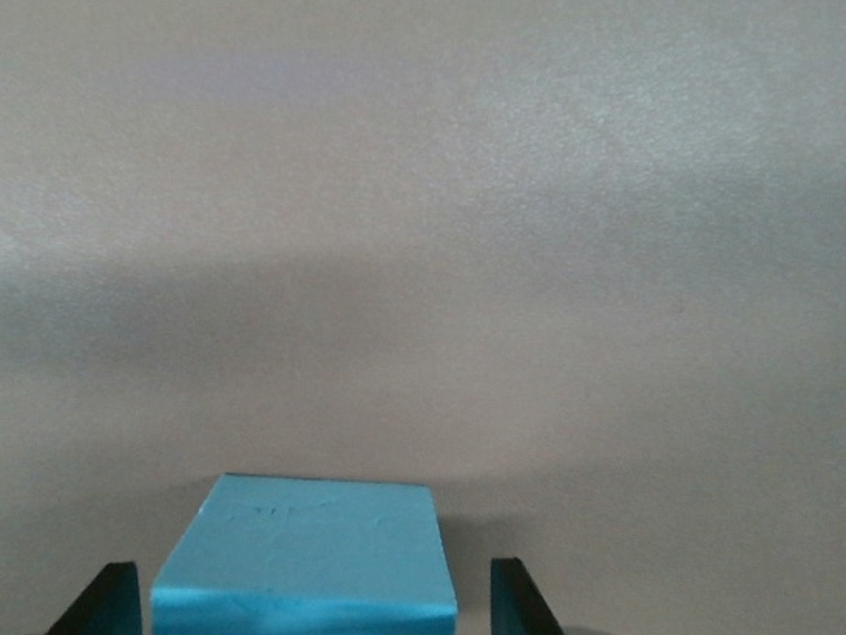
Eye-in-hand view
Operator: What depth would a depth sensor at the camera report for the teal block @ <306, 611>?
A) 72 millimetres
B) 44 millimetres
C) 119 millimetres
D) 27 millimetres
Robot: C
